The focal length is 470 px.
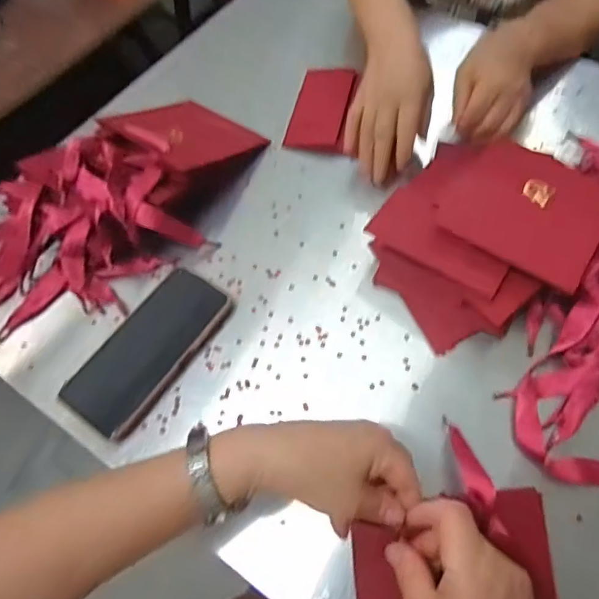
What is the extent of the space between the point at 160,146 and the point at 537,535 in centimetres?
49.9

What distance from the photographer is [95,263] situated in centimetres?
51.9

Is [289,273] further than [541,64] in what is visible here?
No

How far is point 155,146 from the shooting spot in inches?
20.43

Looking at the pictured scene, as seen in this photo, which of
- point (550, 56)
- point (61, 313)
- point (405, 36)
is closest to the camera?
point (405, 36)

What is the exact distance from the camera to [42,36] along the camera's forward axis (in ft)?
3.68

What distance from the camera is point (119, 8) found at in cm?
123.6

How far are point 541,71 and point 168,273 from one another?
567mm

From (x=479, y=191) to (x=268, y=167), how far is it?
10.01 inches

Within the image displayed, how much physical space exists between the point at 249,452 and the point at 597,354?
11.93 inches

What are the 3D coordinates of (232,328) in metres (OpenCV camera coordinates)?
(-0.063, 0.026, 0.488)

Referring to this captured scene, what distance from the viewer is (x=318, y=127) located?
57.6 cm

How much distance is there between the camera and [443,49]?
0.70 metres

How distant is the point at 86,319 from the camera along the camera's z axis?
0.52 meters

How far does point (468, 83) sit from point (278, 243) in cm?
28.0

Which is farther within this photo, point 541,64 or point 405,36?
point 541,64

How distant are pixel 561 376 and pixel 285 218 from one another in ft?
1.07

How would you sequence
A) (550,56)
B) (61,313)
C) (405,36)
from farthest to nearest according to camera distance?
(550,56)
(61,313)
(405,36)

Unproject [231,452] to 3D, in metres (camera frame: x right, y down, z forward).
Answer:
(-0.041, 0.095, 0.323)

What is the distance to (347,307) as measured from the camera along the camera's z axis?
18.88 inches

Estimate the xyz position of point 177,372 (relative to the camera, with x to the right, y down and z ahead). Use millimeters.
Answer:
(-111, 65, 477)

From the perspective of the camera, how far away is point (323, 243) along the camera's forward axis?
51.3 centimetres

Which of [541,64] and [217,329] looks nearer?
[217,329]
